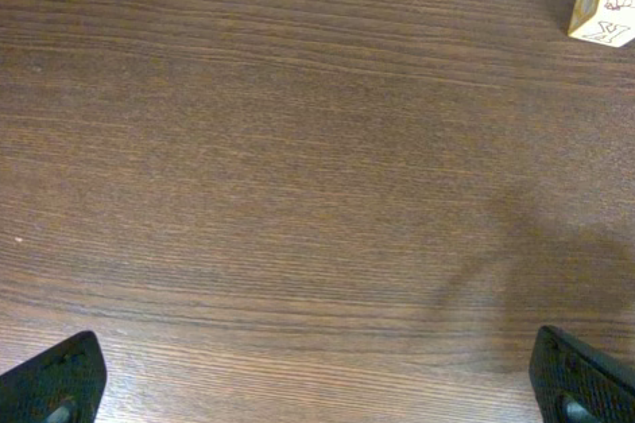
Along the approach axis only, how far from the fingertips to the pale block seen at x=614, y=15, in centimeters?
18.3
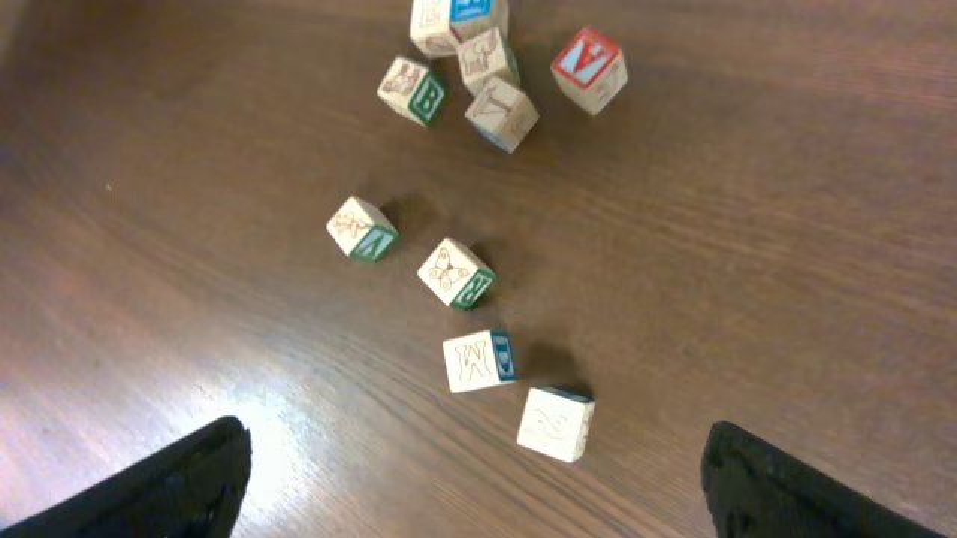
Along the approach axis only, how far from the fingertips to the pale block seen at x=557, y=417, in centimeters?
12.3
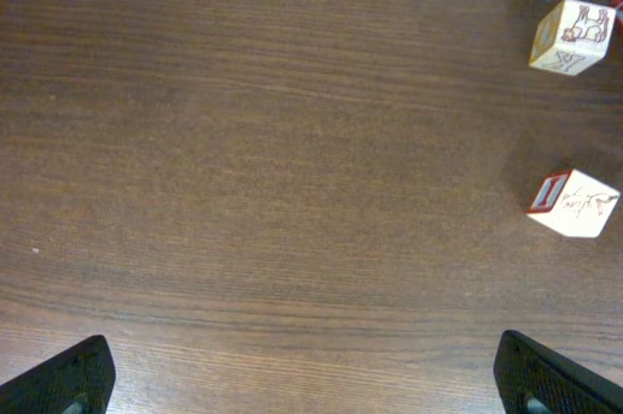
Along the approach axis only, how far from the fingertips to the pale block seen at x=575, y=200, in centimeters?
13.8
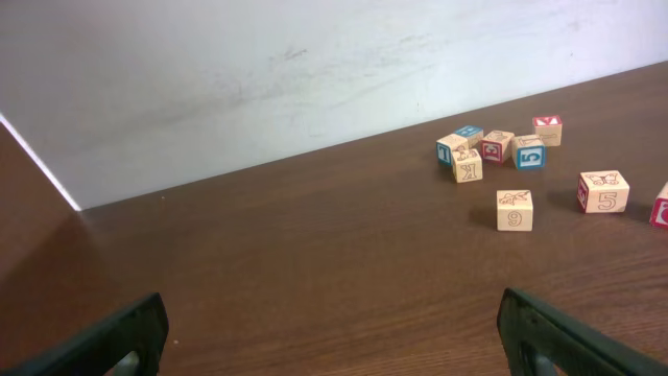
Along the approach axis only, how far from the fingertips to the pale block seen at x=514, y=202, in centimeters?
21.1
